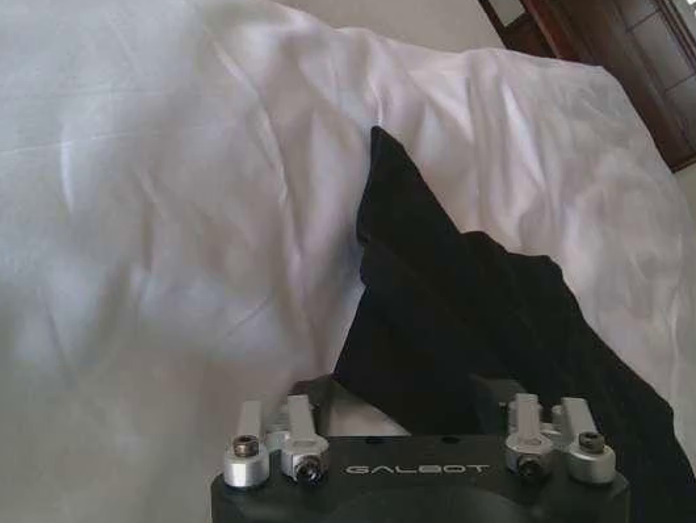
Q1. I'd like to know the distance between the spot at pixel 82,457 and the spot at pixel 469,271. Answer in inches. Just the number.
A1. 8.3

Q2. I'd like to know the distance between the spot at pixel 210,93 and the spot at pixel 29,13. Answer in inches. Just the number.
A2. 2.2

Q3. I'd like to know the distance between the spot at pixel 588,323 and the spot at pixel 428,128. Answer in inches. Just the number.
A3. 8.8

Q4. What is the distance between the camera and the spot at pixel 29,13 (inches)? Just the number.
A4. 5.9

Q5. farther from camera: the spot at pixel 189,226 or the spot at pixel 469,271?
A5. spot at pixel 469,271

